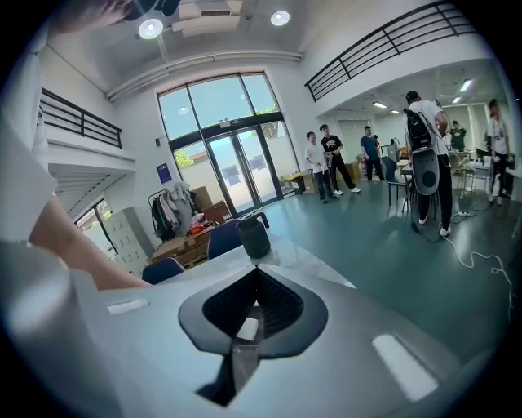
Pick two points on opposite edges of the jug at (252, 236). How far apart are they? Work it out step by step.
Actual size ~ 11.5 cm
Endpoints: (241, 239), (265, 234)
Size in pixels = sqrt((265 - 241)**2 + (239 - 234)**2) = 25 px
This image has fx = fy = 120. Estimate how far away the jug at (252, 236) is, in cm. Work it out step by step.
Depth = focal length * actual size / size in pixels = 120 * 11.5 / 25 = 55.2 cm
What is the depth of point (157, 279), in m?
0.622
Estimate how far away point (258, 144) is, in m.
3.267
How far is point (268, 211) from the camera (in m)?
3.161
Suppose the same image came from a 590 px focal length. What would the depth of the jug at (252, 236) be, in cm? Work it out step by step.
Depth = focal length * actual size / size in pixels = 590 * 11.5 / 25 = 271.4 cm
